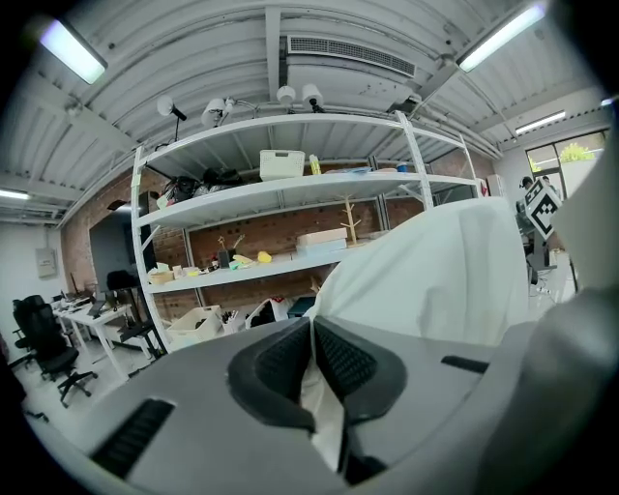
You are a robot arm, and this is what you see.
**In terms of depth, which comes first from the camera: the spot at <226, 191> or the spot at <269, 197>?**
The closer one is the spot at <226, 191>.

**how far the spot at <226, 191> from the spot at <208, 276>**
I get 440mm.

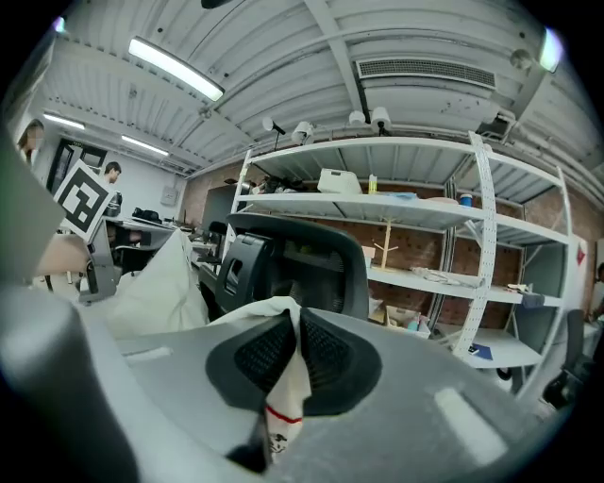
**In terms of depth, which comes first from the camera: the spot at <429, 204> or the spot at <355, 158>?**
The closer one is the spot at <429, 204>.

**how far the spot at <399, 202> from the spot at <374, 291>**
I get 917mm.

